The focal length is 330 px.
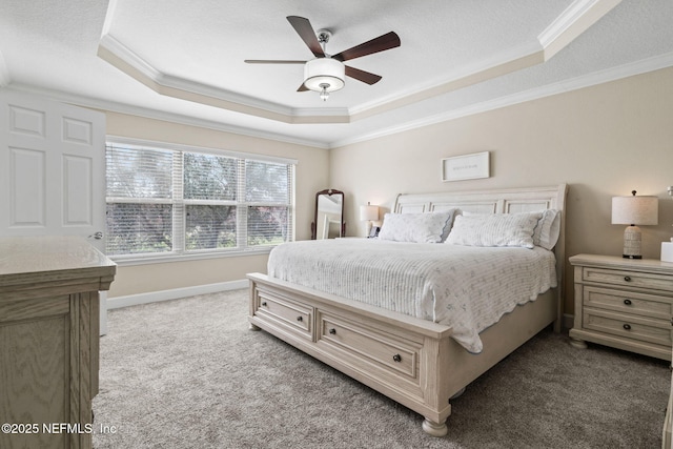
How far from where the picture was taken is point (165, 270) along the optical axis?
432 centimetres

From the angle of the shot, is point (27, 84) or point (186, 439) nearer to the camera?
point (186, 439)

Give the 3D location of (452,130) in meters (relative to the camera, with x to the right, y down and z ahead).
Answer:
(1.50, -1.21, 4.23)

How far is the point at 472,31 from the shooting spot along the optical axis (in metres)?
2.70

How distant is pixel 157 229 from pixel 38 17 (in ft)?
8.44

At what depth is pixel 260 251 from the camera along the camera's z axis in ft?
17.3

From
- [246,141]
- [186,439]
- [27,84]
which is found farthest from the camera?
[246,141]

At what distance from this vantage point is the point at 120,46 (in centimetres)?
290

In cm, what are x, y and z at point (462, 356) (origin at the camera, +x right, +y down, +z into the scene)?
(70, 74, 183)

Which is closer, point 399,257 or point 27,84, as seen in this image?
point 399,257

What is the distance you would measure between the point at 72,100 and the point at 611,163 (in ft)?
18.3

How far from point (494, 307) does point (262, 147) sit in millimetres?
4212

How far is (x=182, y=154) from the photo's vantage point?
14.6 feet

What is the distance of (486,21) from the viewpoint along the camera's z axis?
2568 millimetres

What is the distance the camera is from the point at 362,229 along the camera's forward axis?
18.1ft

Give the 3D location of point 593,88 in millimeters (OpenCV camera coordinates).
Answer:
(2447, -1291, 3111)

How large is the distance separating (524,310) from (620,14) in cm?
215

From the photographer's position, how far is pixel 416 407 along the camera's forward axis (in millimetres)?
1721

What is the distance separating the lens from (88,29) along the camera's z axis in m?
2.39

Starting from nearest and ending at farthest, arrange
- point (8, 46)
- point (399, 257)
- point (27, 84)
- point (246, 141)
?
point (399, 257)
point (8, 46)
point (27, 84)
point (246, 141)

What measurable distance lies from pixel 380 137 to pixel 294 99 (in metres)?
1.55

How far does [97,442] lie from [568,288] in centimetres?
386

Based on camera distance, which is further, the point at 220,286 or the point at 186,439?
the point at 220,286
